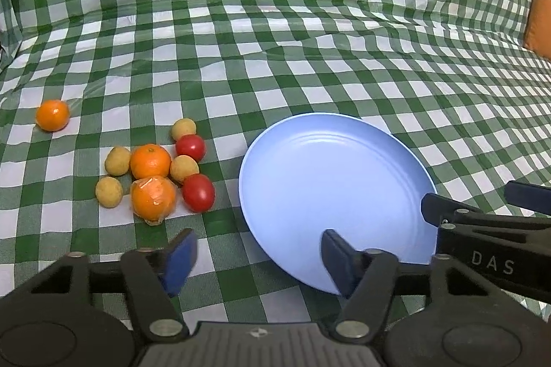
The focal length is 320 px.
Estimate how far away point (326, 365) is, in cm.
4.9
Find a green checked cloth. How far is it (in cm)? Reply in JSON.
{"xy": [312, 54], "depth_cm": 44.2}
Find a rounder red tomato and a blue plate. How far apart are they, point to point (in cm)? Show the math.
Rounder red tomato: pixel (191, 147), depth ~ 29.5 cm
Blue plate: pixel (334, 182), depth ~ 30.7 cm
Offset in the image plane ~ 14.2 cm
Depth offset = 30.7 - 29.5 = 1.2 cm
Total distance = sqrt(offset in the image plane**2 + depth offset**2) = sqrt(14.2**2 + 1.2**2) = 14.3 cm
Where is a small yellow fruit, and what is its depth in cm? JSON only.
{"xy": [109, 191], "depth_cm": 25.0}
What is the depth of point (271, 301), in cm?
22.5
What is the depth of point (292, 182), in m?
0.30
